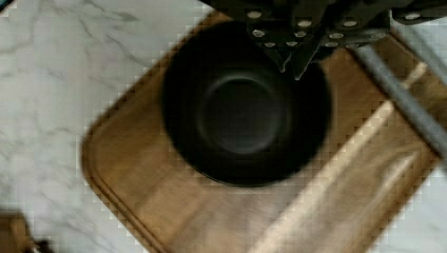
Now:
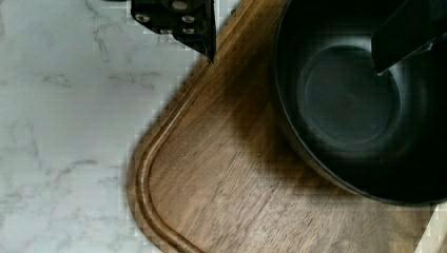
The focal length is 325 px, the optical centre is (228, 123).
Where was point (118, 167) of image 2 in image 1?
[80, 135]
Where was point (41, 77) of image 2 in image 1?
[49, 72]
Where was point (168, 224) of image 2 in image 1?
[100, 176]
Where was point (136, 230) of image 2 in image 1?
[83, 178]
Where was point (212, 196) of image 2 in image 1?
[132, 165]
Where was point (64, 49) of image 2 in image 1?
[66, 56]
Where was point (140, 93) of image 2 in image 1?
[106, 91]
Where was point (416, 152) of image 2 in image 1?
[274, 160]
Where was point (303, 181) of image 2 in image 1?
[195, 167]
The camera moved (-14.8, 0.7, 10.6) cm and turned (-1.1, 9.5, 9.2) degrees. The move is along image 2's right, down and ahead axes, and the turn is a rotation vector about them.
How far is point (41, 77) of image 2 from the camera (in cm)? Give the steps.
Same point in image 1: (49, 72)
Lens distortion: small
Corrected for the turn = (49, 72) rotated by (1.1, -9.5, -9.2) degrees = (-37, 97)
Disparity in x = -37 − 41 = -78 px
Pixels from centre = -37 − 228 = -265 px
Depth = (focal length × move right − pixels from centre × move ahead) ÷ disparity = (325 × (-14.8) − (-265) × 10.6) ÷ (-78) = (-4810 − (-2809)) ÷ (-78) = -2001 ÷ (-78) = 25.7 cm
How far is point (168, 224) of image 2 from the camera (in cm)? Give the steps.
Same point in image 1: (100, 176)
Lens distortion: small
Corrected for the turn = (100, 176) rotated by (1.1, -9.5, -9.2) degrees = (44, 200)
Disparity in x = 44 − 168 = -124 px
Pixels from centre = 44 − 228 = -184 px
Depth = (focal length × move right − pixels from centre × move ahead) ÷ disparity = (325 × (-14.8) − (-184) × 10.6) ÷ (-124) = (-4810 − (-1950.4)) ÷ (-124) = -2859.6 ÷ (-124) = 23.1 cm
